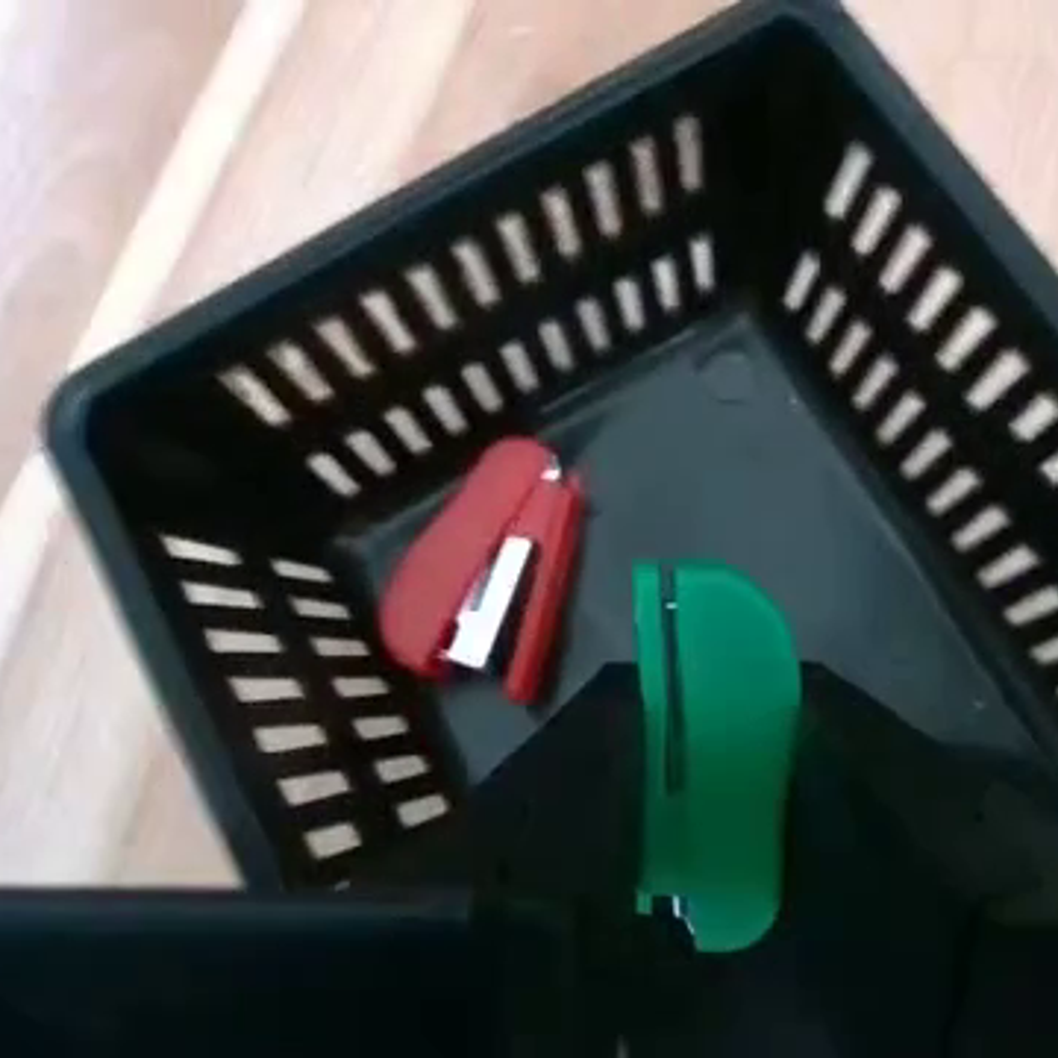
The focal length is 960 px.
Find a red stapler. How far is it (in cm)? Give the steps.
Position in the image: (501, 533)
Edges: (455, 663), (523, 438)
Span in the image = √((523 - 455)² + (663 - 438)²) = 235 px
Actual span ≈ 3.8 cm
Distance from the camera = focal length · actual span / span in the image = 960 · 3.8 / 235 = 15.5 cm
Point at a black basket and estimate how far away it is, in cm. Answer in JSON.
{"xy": [715, 283], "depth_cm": 15.8}
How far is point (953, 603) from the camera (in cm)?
15.3
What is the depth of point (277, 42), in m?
0.187
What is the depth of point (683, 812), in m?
0.093
